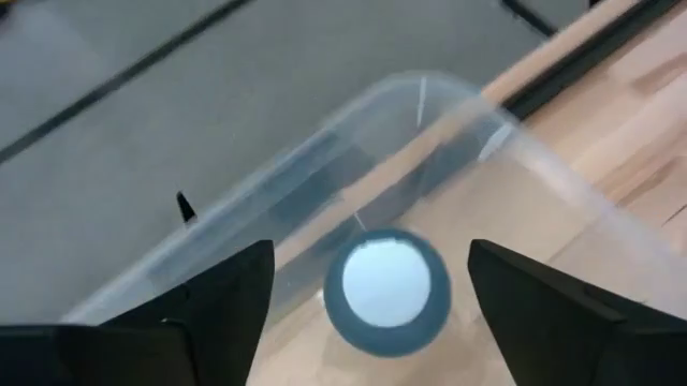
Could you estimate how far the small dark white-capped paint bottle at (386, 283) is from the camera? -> 105 millimeters
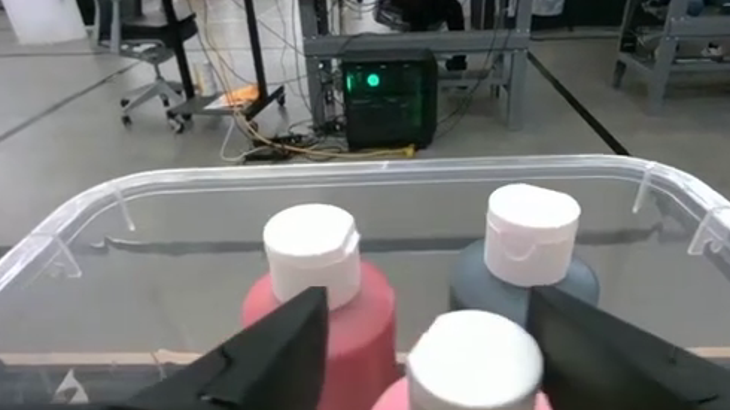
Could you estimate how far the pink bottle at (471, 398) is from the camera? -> 83 millimeters
